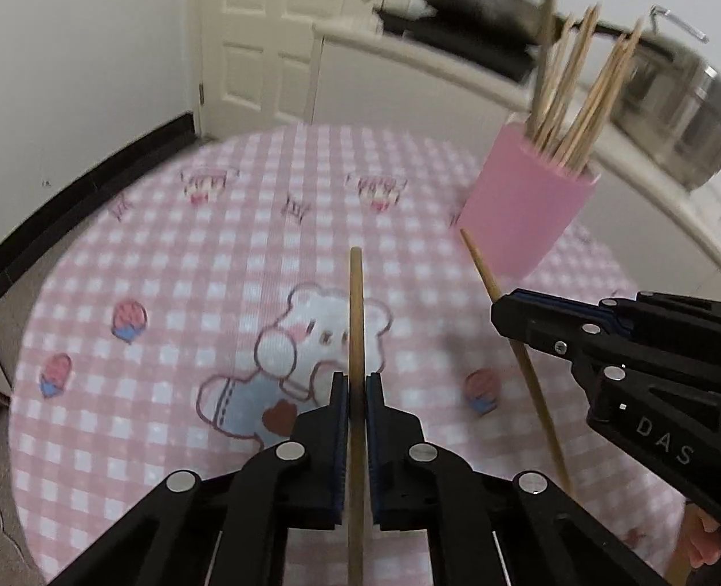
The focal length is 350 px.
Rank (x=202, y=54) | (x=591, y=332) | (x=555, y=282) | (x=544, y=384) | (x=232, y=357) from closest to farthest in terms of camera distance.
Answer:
(x=591, y=332) < (x=232, y=357) < (x=544, y=384) < (x=555, y=282) < (x=202, y=54)

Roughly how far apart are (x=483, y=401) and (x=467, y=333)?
1.94 inches

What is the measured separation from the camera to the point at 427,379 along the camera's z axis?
20.7cm

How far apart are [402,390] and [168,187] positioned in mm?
252

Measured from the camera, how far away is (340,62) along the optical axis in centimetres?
48.7

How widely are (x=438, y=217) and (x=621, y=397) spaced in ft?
0.803

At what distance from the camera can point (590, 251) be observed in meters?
0.320

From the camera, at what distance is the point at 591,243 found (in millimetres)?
330

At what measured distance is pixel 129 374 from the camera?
0.564 feet

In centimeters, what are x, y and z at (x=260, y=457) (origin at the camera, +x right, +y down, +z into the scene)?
(-2.4, 3.9, 7.5)

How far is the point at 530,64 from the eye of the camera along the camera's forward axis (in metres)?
0.412

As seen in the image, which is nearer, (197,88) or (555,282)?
(555,282)

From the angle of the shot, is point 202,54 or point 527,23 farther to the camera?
point 202,54

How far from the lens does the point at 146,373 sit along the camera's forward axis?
6.90 inches

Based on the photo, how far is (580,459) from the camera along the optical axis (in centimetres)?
18.6

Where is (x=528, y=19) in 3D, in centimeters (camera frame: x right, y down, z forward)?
(27.2, -44.2, 39.4)

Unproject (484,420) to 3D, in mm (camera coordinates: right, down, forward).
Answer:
(76, 77, 197)

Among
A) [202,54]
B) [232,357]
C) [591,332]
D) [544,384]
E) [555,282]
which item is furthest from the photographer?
[202,54]

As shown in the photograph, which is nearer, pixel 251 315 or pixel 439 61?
pixel 251 315

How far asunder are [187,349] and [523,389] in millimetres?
215

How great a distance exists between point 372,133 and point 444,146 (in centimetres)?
8.5

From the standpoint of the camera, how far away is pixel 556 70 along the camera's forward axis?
0.690ft

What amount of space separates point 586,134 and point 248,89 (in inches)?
53.98
